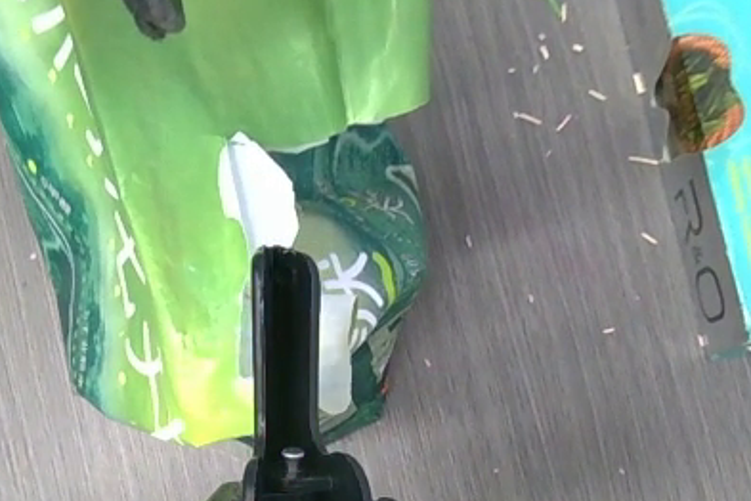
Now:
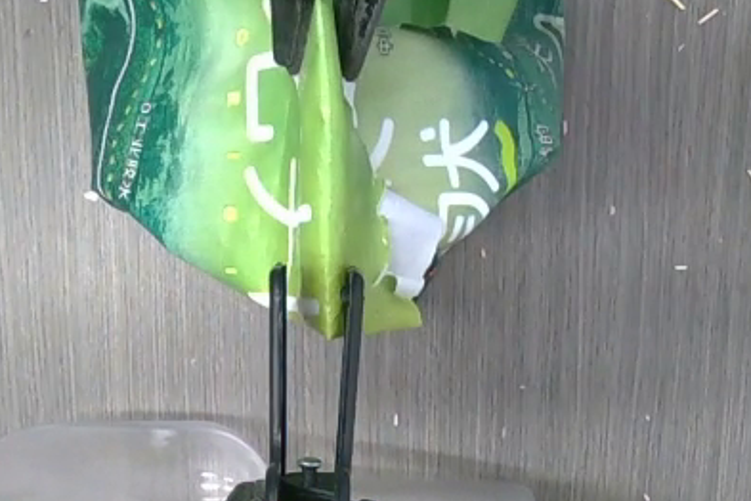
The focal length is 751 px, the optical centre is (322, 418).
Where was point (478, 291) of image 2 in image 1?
[432, 396]
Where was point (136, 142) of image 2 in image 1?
[84, 343]
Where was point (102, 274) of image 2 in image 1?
[113, 457]
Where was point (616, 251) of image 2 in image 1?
[545, 331]
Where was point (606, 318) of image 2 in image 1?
[554, 391]
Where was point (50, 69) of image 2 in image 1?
[46, 306]
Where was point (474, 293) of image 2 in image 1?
[430, 398]
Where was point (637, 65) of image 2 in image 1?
[516, 176]
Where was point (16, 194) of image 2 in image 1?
[35, 409]
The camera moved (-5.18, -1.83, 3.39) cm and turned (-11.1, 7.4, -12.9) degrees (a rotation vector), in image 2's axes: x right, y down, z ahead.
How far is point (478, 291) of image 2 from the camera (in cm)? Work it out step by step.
In image 1: (432, 396)
Lens distortion: small
Without the rotation = (432, 396) rotated by (11.1, -7.4, 12.9) degrees = (355, 265)
Disparity in x = 355 − 478 = -123 px
Pixels from centre = 355 − 322 = 33 px
Depth = (focal length × move right − pixels from centre × move ahead) ÷ disparity = (751 × (-5.18) − 33 × 3.39) ÷ (-123) = (-3890.18 − 111.87) ÷ (-123) = -4002.05 ÷ (-123) = 32.5 cm
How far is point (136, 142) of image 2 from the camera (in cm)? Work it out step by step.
In image 1: (84, 343)
Lens distortion: small
Without the rotation = (84, 343) rotated by (11.1, -7.4, 12.9) degrees = (1, 115)
Disparity in x = 1 − 136 = -135 px
Pixels from centre = 1 − 322 = -321 px
Depth = (focal length × move right − pixels from centre × move ahead) ÷ disparity = (751 × (-5.18) − (-321) × 3.39) ÷ (-135) = (-3890.18 − (-1088.19)) ÷ (-135) = -2801.99 ÷ (-135) = 20.8 cm
